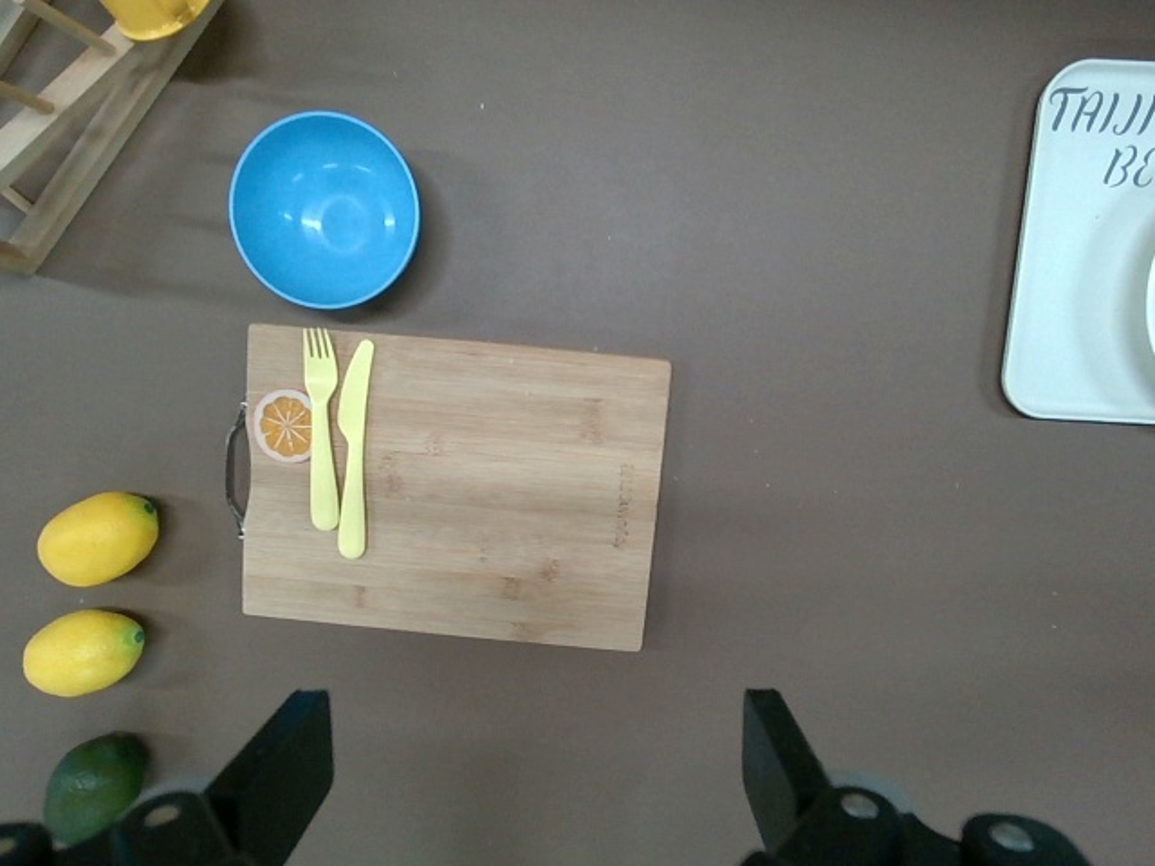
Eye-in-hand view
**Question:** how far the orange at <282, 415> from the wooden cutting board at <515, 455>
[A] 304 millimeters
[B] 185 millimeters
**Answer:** B

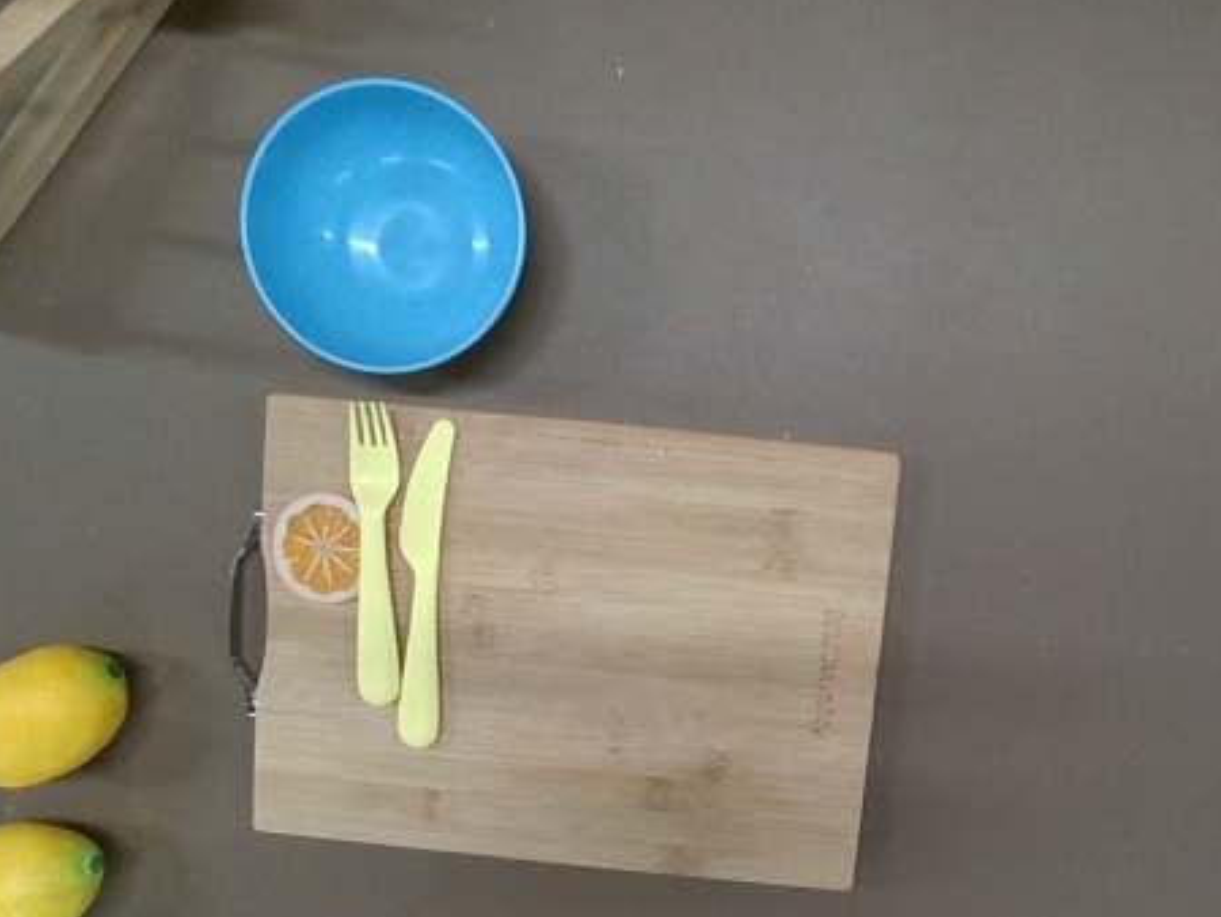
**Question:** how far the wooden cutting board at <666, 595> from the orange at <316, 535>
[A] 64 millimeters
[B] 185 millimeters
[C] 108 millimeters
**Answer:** B

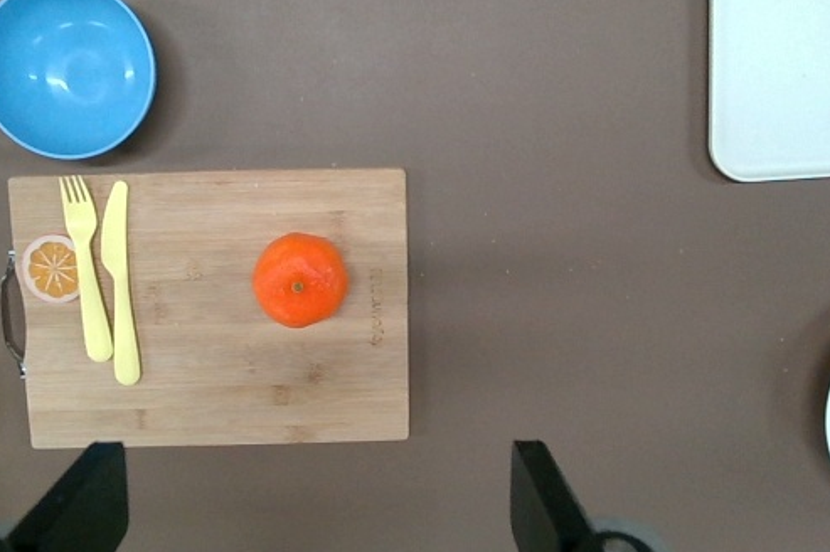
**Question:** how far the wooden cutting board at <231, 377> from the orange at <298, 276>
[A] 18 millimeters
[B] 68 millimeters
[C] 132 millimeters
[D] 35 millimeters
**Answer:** C

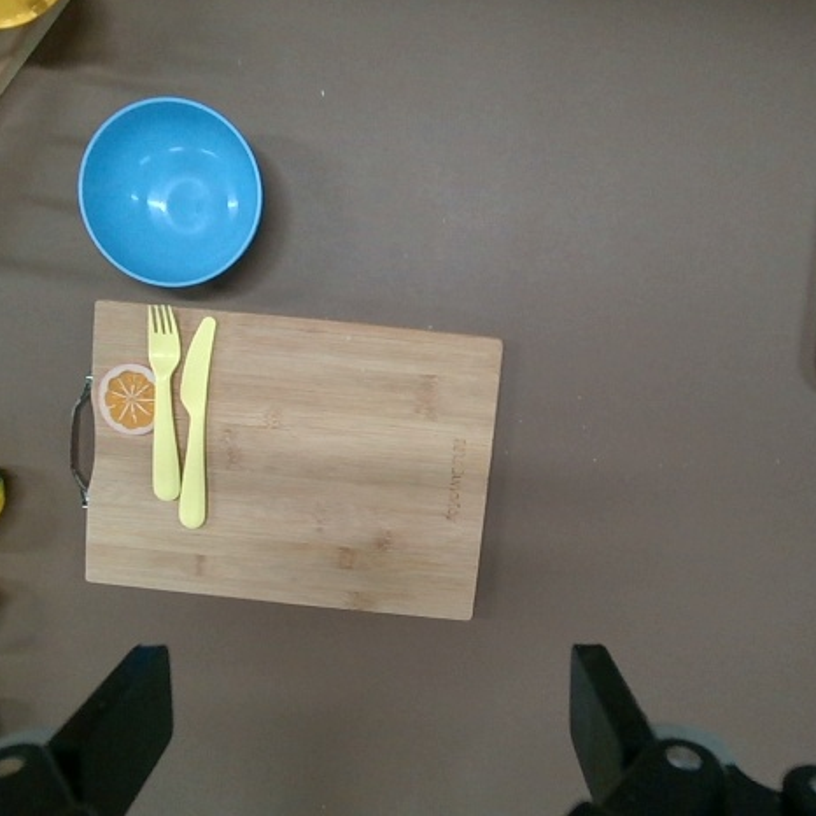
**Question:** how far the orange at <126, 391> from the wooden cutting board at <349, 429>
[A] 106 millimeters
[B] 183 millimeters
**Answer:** B

